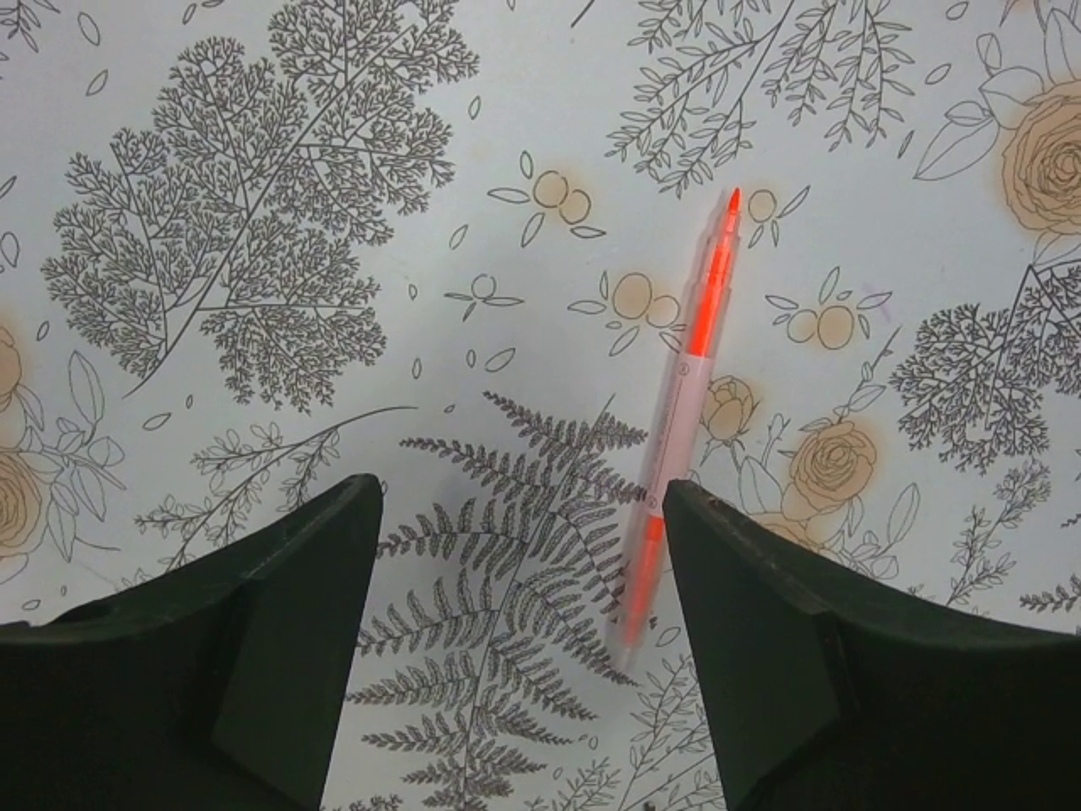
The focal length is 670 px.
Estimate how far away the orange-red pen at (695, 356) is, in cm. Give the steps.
Actual span ≈ 14.6 cm
Edge pixels: (621, 666), (736, 189)
Apparent span = √((736 - 621)² + (666 - 189)²) = 491 px
Distance from the camera = focal length · actual span / apparent span = 670 · 14.6 / 491 = 19.9 cm
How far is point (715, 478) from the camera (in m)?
0.20
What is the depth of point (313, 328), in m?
0.18
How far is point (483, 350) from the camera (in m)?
0.19
